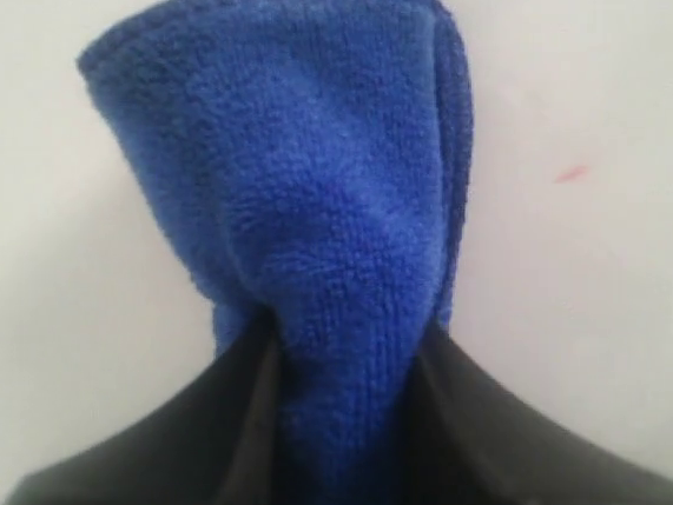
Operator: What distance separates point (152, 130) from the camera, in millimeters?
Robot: Close to 100 millimeters.
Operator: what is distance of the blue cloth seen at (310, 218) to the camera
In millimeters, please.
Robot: Looks like 95 millimeters.
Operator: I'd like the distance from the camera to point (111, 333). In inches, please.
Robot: About 6.7 inches.
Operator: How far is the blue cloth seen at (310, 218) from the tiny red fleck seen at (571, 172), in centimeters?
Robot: It comes to 7.2 centimeters.
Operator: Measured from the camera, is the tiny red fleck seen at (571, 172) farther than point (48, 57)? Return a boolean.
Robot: false
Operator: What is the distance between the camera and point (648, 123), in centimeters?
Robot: Depth: 12.9 centimeters.
